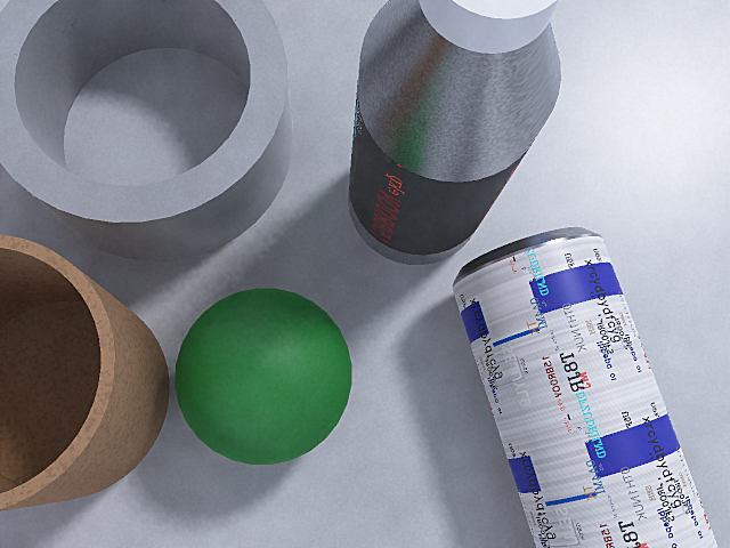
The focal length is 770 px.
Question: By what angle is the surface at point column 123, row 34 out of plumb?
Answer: ~0°.

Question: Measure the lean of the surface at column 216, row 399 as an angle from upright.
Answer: ~55°.

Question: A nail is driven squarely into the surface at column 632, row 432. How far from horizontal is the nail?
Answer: ~78°.

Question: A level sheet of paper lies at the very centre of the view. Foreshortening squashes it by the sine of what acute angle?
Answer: ~76°.

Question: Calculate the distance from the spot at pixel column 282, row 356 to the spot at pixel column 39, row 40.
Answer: ~13.9 cm.

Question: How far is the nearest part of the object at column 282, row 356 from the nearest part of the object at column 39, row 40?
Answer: ~2.6 cm.

